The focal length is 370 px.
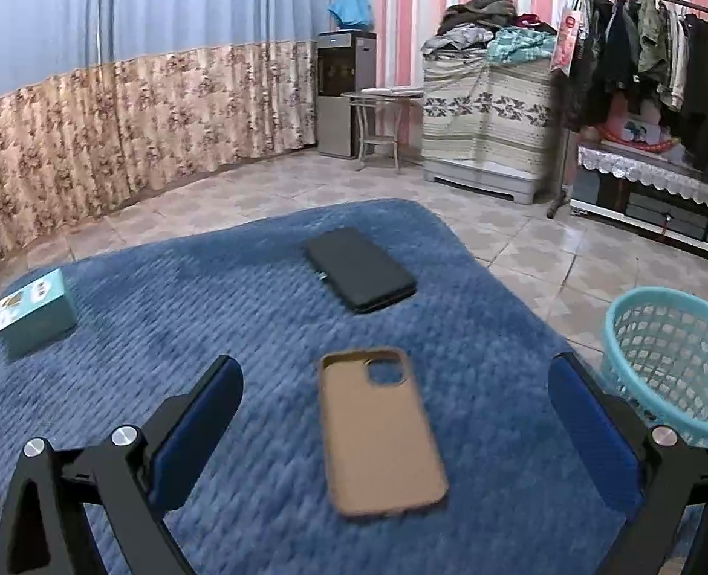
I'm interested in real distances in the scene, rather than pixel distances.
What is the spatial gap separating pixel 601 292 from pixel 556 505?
1311 mm

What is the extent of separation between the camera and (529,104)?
5.416 feet

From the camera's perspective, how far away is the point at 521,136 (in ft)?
5.817

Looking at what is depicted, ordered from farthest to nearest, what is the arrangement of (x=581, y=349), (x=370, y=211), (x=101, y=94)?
(x=101, y=94) > (x=581, y=349) > (x=370, y=211)

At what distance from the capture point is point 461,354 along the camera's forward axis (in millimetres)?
326

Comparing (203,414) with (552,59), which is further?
(552,59)

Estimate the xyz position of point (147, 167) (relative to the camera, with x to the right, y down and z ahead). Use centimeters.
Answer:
(-142.5, -76.8, 216.4)

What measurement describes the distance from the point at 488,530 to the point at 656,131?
2416mm

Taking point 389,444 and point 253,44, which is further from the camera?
point 253,44

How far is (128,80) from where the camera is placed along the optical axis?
5.829ft

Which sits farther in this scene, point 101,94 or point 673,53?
point 101,94

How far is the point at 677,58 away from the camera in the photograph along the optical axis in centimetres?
98.2

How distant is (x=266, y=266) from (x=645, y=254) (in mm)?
1823

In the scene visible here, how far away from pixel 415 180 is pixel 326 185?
0.577 metres

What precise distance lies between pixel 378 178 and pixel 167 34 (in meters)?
1.787

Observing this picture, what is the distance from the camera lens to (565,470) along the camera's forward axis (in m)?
0.215

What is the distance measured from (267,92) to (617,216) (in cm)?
259.4

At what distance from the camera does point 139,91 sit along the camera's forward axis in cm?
187.4

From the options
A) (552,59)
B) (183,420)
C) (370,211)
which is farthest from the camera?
(552,59)

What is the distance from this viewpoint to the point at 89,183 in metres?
1.843

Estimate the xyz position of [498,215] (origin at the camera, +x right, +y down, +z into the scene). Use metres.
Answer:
(0.751, -0.369, 1.824)

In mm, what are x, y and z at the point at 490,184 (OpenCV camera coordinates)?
(794, -598, 2023)

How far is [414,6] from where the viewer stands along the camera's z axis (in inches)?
85.45
